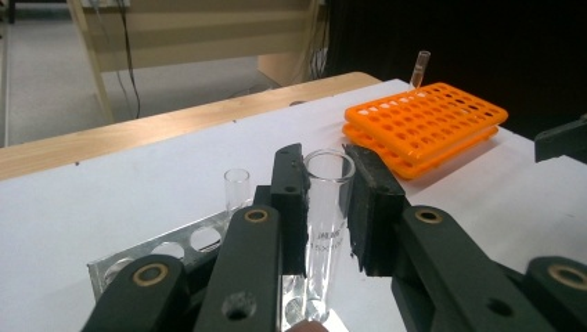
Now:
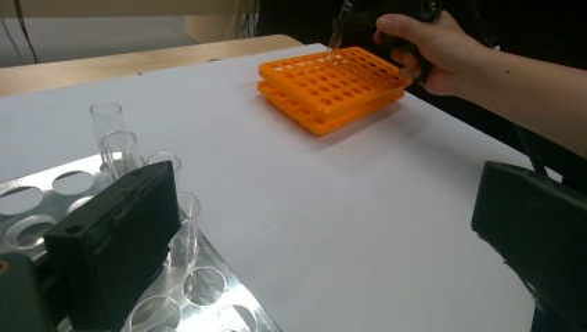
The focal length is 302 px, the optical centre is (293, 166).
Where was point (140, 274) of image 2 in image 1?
on the gripper
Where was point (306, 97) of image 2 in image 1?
[395, 141]
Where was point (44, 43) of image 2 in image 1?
[145, 87]
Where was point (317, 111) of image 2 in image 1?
[407, 155]
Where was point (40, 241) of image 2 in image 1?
hidden
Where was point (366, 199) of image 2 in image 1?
hidden
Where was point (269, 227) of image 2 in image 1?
[367, 279]
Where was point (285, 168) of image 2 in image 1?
hidden
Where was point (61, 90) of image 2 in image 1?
[174, 140]
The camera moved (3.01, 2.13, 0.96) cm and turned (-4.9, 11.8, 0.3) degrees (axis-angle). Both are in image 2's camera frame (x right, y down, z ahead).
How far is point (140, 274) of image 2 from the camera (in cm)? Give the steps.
Same point in image 1: it moves with the camera, so can't triangulate
Depth by eye ≈ 7.1 cm
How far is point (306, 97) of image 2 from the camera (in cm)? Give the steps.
Same point in image 1: (395, 141)
Lens distortion: small
Corrected for the turn = (395, 141) rotated by (4.9, -11.8, -0.3) degrees = (330, 116)
Parallax in x = 330 − 306 = 24 px
Pixels from centre = 330 − 293 = 37 px
Depth = (focal length × move right − pixels from centre × move ahead) / parallax = (302 × 3.01 − 37 × 0.96) / 24 = (909.02 − 35.52) / 24 = 873.5 / 24 = 36.4 cm
